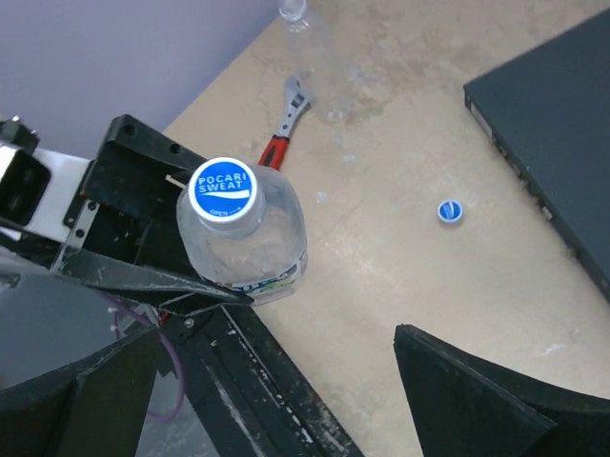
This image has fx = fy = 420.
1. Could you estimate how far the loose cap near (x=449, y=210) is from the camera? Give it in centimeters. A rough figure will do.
52
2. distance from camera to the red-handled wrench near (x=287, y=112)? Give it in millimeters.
664
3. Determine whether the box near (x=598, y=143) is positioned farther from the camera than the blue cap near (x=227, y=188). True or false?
true
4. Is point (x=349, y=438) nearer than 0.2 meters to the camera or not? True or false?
false
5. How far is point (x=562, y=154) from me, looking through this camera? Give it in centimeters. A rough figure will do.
47
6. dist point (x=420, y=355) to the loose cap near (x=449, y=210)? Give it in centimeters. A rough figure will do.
43
